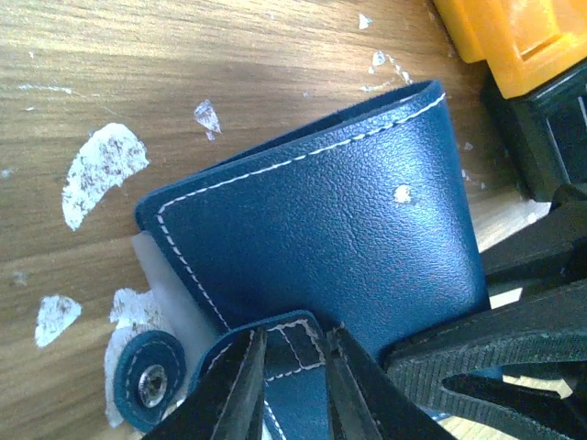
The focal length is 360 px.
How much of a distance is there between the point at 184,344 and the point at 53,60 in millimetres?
76

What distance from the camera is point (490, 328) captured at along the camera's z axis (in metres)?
0.09

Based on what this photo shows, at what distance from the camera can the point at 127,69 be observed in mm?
89

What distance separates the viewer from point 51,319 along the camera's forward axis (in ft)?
0.26

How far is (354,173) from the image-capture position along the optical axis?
77 mm

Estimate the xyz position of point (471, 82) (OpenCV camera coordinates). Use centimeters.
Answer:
(9.8, -7.7, 19.4)

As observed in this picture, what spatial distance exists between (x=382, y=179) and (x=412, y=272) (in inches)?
1.03

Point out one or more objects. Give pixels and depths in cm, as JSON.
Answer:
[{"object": "snap button", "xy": [149, 383], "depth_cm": 9.3}]

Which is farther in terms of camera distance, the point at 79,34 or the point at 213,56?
the point at 213,56

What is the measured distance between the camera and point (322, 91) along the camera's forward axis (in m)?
0.13

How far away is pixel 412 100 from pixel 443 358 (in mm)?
66

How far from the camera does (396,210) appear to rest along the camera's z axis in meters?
0.08

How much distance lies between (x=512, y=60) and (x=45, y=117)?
0.17 meters

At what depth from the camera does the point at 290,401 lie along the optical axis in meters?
0.10

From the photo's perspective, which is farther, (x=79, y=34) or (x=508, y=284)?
(x=508, y=284)

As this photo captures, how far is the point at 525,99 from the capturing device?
160mm

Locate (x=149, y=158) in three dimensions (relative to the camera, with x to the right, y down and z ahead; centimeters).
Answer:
(-3.7, -1.7, 9.3)
